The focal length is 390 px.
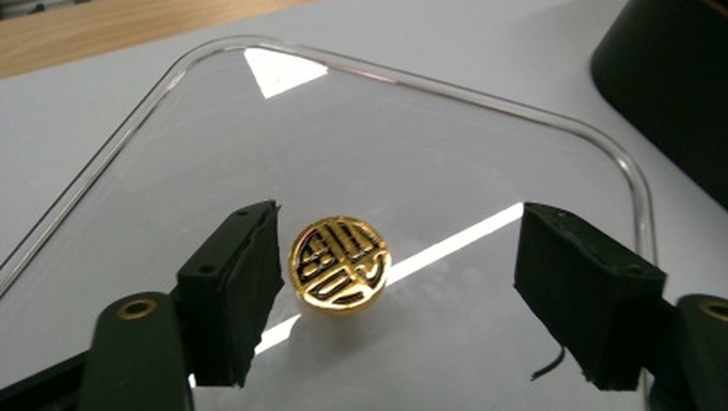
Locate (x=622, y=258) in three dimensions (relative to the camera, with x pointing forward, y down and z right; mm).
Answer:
(72, 10, 49)

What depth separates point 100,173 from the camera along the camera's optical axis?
7.10 inches

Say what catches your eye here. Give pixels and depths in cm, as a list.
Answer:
- lid (433,137): 19.9 cm
- knob (340,264): 13.5 cm

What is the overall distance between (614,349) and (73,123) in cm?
23.8

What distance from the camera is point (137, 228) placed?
16.8 cm

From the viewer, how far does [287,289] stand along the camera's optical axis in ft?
0.52

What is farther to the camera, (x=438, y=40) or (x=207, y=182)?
(x=438, y=40)

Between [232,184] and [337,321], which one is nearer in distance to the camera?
[337,321]

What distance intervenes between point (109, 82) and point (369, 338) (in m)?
0.19

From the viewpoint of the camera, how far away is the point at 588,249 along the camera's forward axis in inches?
2.97

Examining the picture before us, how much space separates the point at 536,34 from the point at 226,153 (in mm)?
204

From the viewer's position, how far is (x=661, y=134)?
0.643 ft

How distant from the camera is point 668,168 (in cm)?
19.6

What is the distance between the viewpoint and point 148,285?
15.6 centimetres

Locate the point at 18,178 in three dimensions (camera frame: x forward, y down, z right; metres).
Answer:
(0.177, -0.012, -0.159)

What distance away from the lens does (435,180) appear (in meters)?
0.19

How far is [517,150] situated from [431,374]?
0.12 metres
